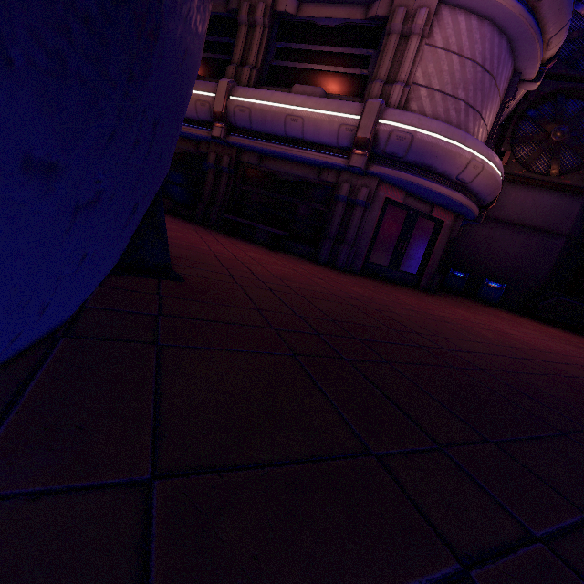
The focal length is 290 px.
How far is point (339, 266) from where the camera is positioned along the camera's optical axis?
920 centimetres

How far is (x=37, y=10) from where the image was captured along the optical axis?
21.0 inches

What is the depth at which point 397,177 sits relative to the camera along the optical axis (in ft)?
27.0

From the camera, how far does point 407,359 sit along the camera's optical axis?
105 inches

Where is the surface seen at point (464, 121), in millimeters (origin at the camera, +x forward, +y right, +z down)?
(8656, 5099, -5045)

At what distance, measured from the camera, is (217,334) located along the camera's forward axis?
201 cm

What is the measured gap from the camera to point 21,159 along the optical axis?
0.64 metres

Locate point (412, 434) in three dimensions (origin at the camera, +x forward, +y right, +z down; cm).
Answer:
(151, 63, 74)

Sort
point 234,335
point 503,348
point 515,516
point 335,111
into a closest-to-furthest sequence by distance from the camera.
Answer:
point 515,516
point 234,335
point 503,348
point 335,111

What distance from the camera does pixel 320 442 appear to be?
1255mm

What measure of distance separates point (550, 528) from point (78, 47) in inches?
84.6

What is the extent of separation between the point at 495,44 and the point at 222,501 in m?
12.2

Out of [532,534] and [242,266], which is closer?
[532,534]

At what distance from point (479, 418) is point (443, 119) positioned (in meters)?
9.36

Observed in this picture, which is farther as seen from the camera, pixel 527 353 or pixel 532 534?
pixel 527 353

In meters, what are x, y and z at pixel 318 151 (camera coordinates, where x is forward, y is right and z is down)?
(8.79, 0.78, -4.22)

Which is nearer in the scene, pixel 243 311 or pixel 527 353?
pixel 243 311

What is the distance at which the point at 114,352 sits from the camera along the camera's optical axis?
1456 millimetres

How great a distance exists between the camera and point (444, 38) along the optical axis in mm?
8039

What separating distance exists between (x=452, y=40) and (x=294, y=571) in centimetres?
1144

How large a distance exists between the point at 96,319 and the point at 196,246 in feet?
13.0

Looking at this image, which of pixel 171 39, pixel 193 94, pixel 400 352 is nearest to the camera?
pixel 171 39

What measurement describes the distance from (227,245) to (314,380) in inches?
226
